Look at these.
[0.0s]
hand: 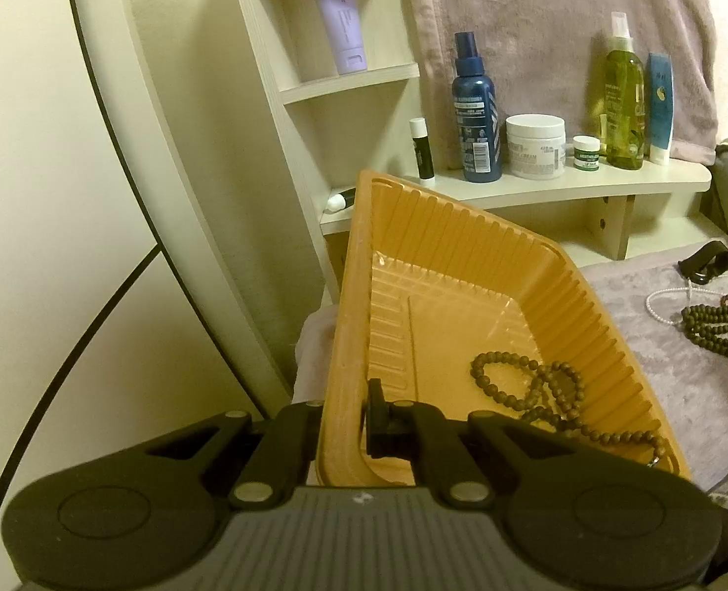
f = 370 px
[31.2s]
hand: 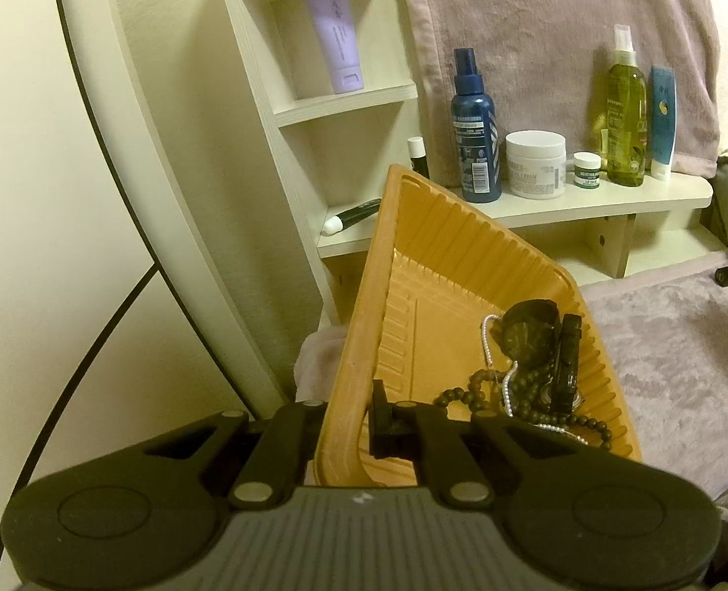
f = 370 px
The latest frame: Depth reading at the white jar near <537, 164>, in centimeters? That's 30.2 cm.
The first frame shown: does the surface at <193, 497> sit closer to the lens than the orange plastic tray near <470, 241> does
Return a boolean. True
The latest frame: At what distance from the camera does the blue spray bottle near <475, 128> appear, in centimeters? 29.5 cm, roughly.
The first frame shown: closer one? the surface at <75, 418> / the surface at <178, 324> The nearer one is the surface at <75, 418>.
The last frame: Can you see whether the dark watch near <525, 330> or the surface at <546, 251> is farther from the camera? It would be the surface at <546, 251>.
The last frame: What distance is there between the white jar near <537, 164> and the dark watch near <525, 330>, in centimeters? About 15.8 cm, straight-line.
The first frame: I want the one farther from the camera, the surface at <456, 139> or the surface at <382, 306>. The surface at <456, 139> is further away.
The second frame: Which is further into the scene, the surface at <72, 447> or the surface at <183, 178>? Farther: the surface at <183, 178>
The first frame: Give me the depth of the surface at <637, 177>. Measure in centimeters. I'd estimate 30.0 cm.
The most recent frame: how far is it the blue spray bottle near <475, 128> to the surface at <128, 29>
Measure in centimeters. About 39.3 cm, straight-line.
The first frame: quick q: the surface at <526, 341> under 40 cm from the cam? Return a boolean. True
